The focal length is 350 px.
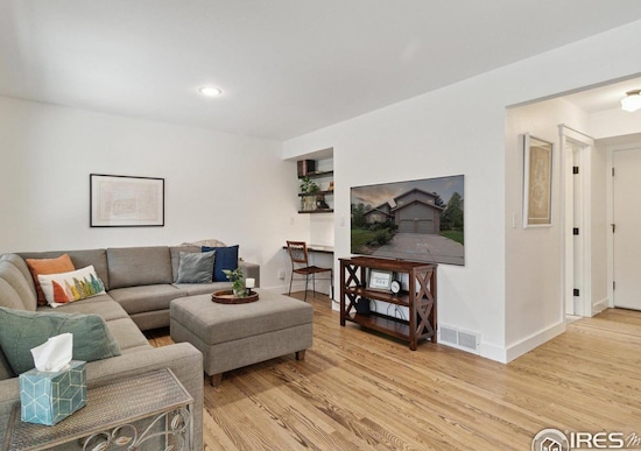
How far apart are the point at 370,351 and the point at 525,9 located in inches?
104

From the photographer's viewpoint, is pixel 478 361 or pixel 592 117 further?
pixel 592 117

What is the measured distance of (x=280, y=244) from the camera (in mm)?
5458

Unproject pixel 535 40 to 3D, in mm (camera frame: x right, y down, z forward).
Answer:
(1446, -1249, 2521)

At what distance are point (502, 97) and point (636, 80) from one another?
4.52 ft

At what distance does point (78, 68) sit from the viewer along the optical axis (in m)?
2.75

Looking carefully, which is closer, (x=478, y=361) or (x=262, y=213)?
(x=478, y=361)

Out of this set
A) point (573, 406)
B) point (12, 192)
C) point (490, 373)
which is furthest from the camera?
point (12, 192)

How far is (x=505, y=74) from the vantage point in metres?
2.92

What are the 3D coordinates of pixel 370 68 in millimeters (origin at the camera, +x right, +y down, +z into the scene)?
(388, -1255, 2901)

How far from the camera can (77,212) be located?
3778mm

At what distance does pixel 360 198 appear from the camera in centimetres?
413

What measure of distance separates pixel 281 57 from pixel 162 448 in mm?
2535

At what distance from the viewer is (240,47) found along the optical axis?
8.20ft

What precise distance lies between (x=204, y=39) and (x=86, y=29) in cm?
72

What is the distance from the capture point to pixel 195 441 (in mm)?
1370

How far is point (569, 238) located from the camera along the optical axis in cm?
443

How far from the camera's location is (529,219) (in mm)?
3145

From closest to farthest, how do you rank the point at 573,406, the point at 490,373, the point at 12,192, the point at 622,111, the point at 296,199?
the point at 573,406, the point at 490,373, the point at 12,192, the point at 622,111, the point at 296,199

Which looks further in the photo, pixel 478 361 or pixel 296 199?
pixel 296 199

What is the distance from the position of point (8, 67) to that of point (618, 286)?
22.7ft

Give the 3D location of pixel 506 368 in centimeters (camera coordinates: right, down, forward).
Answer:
(143, 111, 277)

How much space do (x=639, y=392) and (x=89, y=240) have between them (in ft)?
16.5
